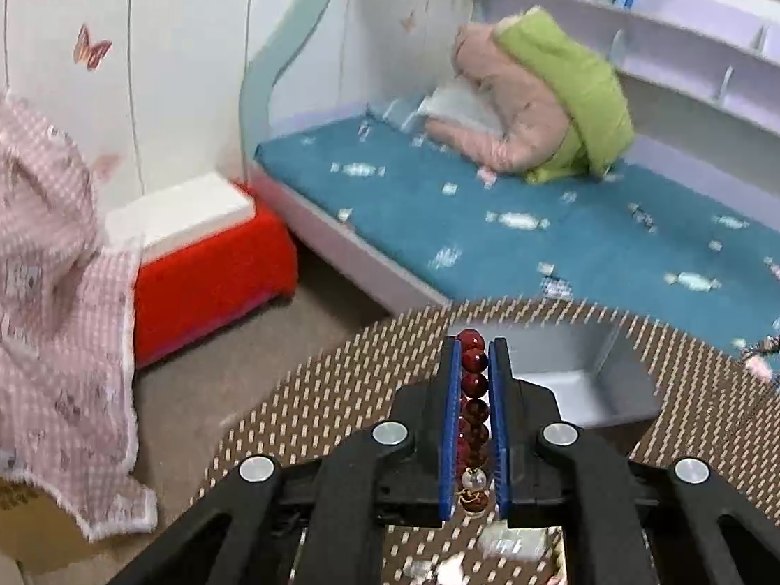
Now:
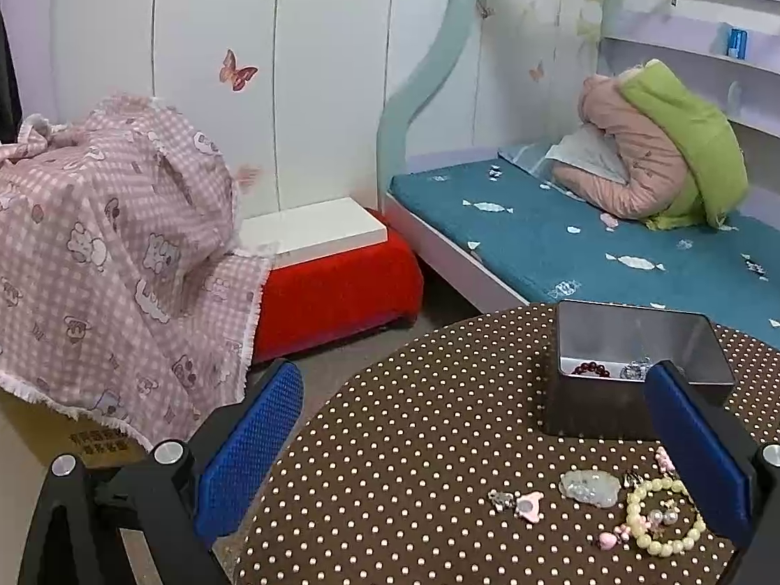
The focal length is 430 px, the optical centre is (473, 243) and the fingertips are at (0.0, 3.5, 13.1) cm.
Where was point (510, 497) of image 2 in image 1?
[428, 565]
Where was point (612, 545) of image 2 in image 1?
out of view
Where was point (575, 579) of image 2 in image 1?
out of view
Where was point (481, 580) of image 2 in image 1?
out of view
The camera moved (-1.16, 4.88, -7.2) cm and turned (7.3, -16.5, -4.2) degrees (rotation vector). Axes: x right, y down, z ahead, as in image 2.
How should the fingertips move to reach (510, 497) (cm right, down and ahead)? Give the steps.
Match in image 1: (428, 565)
Lens distortion: too large to triangulate
Estimated depth ≈ 25.2 cm
Right of the camera ≈ 2.5 cm
Down from the camera ≈ 17.1 cm
From the fingertips = (right, down, depth) - fingertips = (2.5, 17.1, 25.2) - (0.0, 3.5, 13.1) = (2.5, 13.6, 12.1) cm
Would closing now pinch that exact spot? no
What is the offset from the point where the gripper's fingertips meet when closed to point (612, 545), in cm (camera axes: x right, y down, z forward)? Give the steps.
Match in image 1: out of view, so can't triangulate
Estimated depth ≈ 21.4 cm
Right of the camera ≈ 8.9 cm
Down from the camera ≈ 19.4 cm
From the fingertips = (right, down, depth) - fingertips = (8.9, 19.4, 21.4) - (0.0, 3.5, 13.1) = (8.9, 15.9, 8.3) cm
Would closing now pinch that exact spot? no
